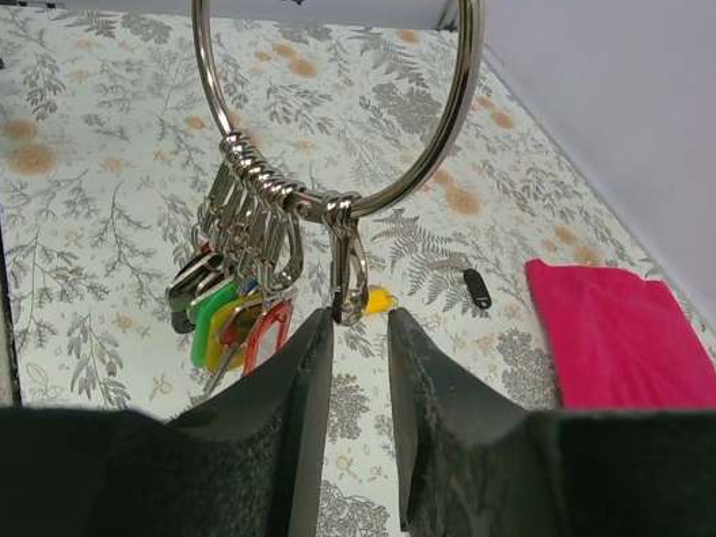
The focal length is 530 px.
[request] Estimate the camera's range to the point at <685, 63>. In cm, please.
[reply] Somewhere near 63.5cm.
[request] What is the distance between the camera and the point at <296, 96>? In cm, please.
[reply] 65.6cm or so.
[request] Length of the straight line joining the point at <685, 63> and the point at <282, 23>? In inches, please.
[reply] About 21.0in apart.
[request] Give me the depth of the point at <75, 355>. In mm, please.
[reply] Depth: 389mm.
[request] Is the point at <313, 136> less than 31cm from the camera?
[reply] no
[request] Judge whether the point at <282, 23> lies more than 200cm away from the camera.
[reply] no
